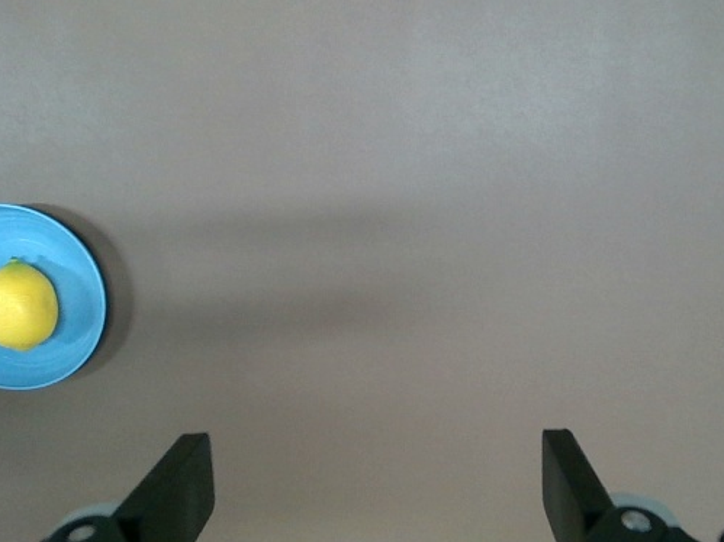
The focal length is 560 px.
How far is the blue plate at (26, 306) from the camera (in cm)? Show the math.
Actual size ~ 19.4 cm
Edge pixels: (26, 207), (26, 389)
Apparent size = 389 - 207 = 182 px
Distance from the camera = focal length * actual size / apparent size = 560 * 19.4 / 182 = 59.7 cm
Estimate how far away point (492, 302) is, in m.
0.596
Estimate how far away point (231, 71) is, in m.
0.562
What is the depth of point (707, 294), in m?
0.594
